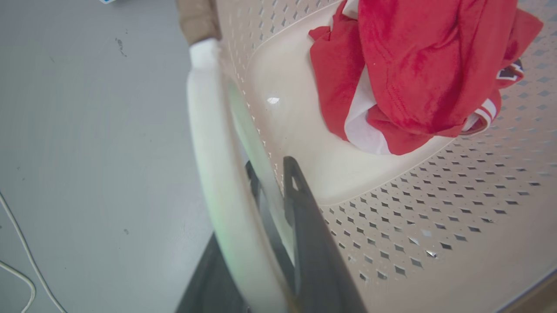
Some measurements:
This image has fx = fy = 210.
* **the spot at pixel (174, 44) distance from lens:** 17.8 inches.
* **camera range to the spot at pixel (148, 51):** 17.6 inches.
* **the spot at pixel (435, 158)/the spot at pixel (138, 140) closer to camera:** The spot at pixel (435, 158).
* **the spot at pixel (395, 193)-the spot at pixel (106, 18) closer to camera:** The spot at pixel (395, 193).
